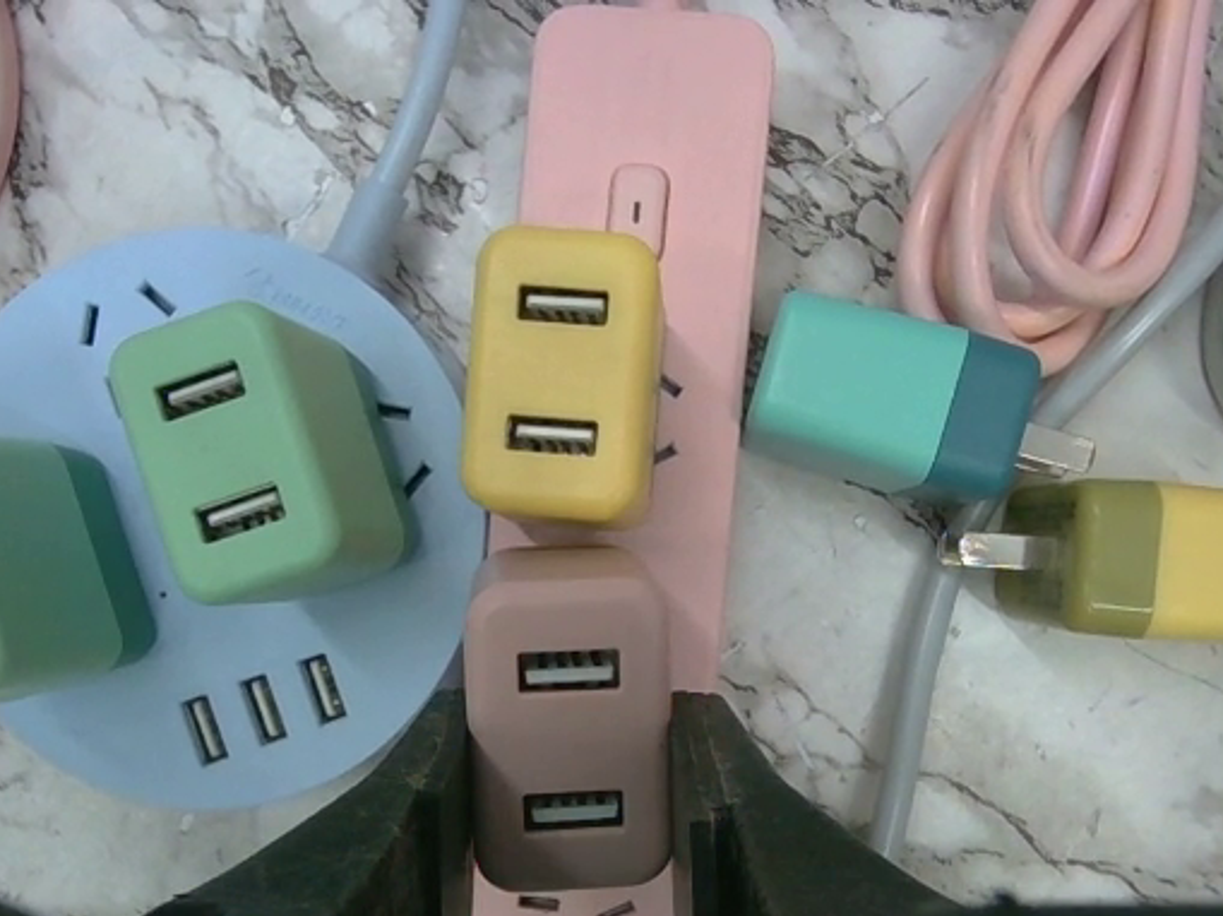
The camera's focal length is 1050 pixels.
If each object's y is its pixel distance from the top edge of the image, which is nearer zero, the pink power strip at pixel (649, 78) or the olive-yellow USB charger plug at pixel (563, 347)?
The pink power strip
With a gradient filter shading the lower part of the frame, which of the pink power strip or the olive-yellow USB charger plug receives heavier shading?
The olive-yellow USB charger plug
